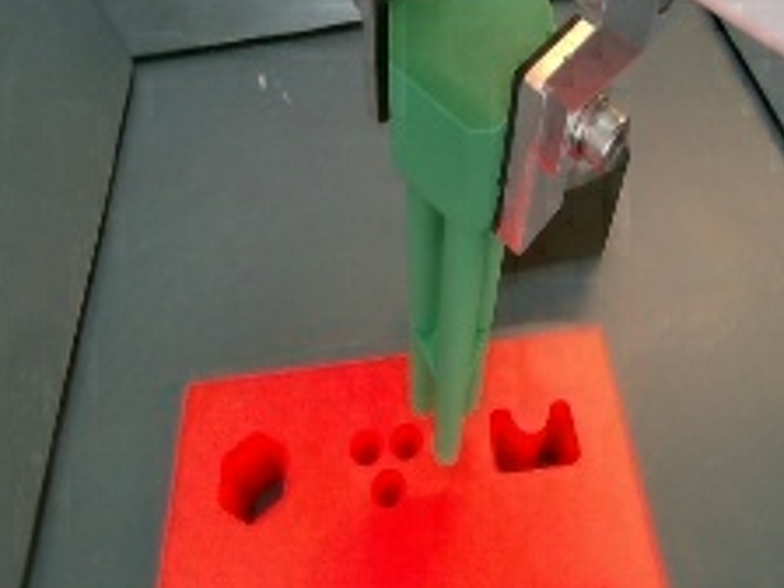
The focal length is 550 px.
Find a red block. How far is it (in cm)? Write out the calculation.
Pixel: (313, 523)
Edge pixels: (169, 516), (645, 516)
Apparent size = 645 - 169 = 476 px
Actual size: about 22.9 cm
Distance from the camera = focal length * actual size / apparent size = 550 * 22.9 / 476 = 26.5 cm
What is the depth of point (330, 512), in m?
0.264
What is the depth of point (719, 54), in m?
0.487
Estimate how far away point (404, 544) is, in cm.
25.5
